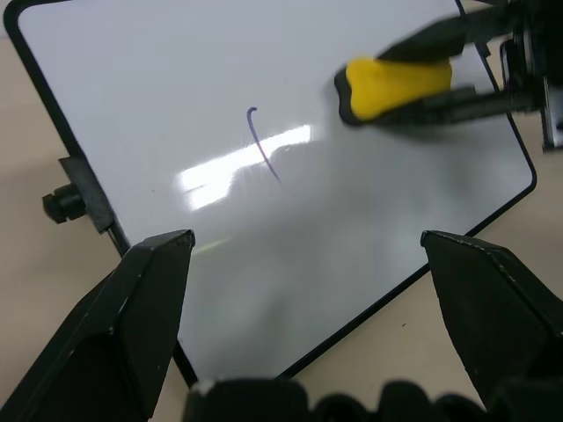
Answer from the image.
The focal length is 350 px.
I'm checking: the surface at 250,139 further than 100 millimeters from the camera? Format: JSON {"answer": true}
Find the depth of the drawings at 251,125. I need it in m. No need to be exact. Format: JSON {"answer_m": 0.17}
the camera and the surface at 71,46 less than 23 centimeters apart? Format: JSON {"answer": true}
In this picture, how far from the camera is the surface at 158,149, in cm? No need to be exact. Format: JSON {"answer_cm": 15}
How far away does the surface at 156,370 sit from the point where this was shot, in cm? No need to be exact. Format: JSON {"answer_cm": 7}
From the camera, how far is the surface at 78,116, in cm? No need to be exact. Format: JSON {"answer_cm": 14}
